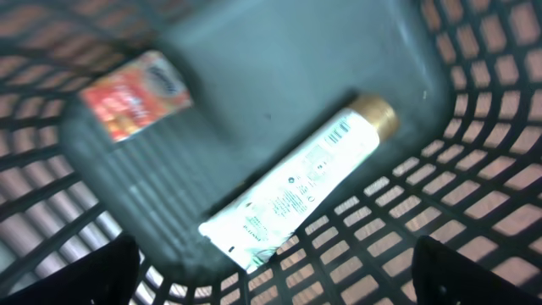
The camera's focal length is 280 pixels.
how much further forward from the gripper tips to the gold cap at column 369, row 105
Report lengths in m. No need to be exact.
Roughly 0.18m ahead of the tips.
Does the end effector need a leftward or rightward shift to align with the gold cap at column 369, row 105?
My answer: right.
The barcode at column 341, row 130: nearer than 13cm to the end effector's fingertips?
nope
